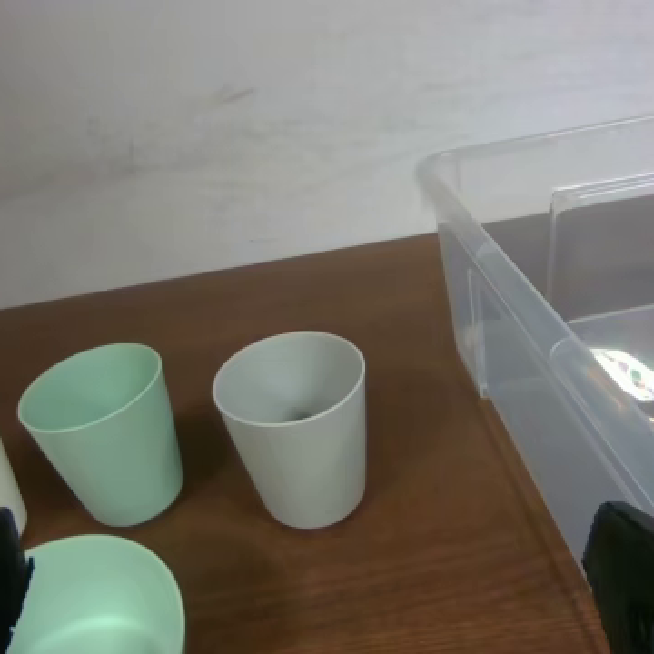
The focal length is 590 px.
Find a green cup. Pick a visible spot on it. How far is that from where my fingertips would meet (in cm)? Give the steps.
Where the fingertips would meet: pixel (306, 537), depth ≈ 9.5 cm
Green cup: pixel (99, 424), depth ≈ 28.5 cm
Ahead = object depth - fingertip depth = 28.5 - 9.5 = 19.0 cm
Right of the fingertips ≈ -10.3 cm
Down from the fingertips ≈ 1.3 cm
Total distance = √(ahead² + right² + down²) = √(19.0² + (-10.3)² + 1.3²) = 21.7 cm
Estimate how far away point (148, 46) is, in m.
0.527
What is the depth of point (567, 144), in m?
0.382
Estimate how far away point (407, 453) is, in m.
0.351
